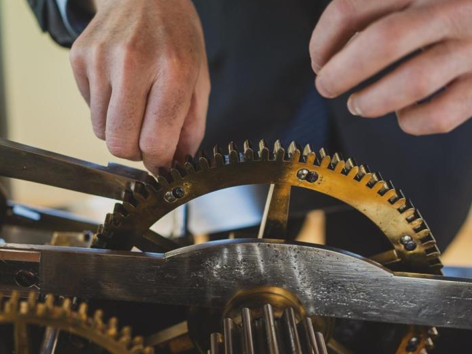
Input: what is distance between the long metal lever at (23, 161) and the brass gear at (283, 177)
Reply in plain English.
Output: It's about 15.9 cm.
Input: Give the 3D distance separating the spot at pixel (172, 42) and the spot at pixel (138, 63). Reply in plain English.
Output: 2.9 cm or so.
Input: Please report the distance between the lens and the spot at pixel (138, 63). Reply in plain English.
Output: It's roughly 55.5 cm from the lens.
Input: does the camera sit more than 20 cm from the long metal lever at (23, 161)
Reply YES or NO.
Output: YES
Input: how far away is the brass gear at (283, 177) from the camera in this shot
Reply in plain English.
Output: That's 53.1 cm.
